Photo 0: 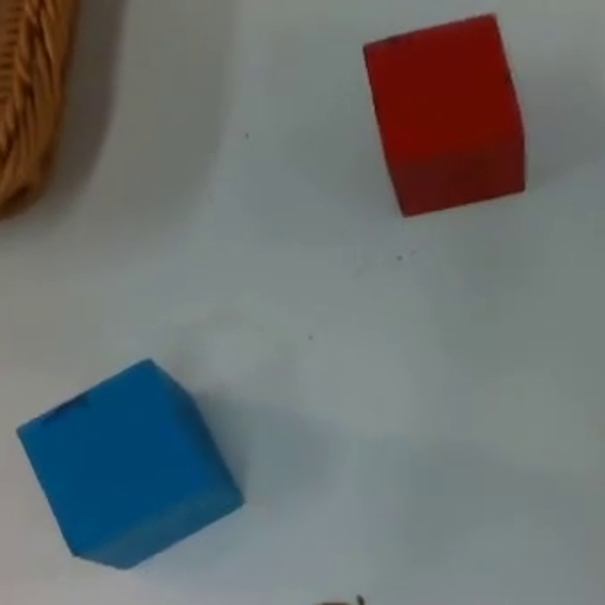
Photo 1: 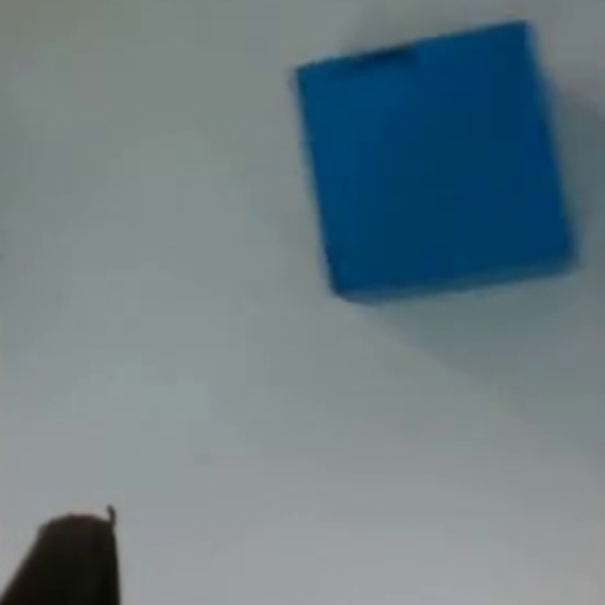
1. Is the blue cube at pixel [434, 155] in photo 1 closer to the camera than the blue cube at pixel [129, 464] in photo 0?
Yep.
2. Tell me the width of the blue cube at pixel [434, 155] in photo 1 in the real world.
48mm.
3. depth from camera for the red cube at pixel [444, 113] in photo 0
374mm.
